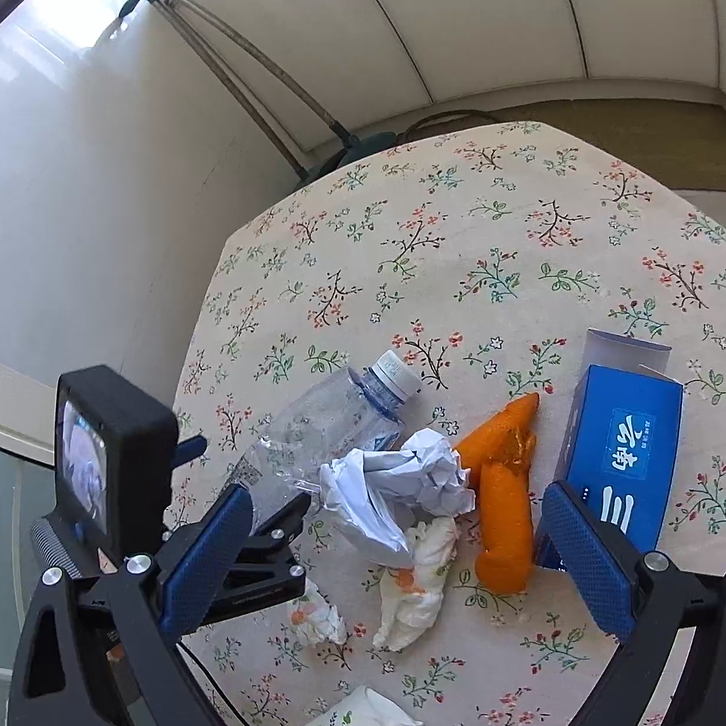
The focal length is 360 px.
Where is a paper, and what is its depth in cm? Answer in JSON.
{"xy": [363, 487], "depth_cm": 16.8}
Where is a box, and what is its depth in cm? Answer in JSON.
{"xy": [620, 439], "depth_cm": 15.3}
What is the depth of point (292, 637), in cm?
22.9
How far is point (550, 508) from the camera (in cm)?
10.3
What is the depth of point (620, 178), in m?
0.246
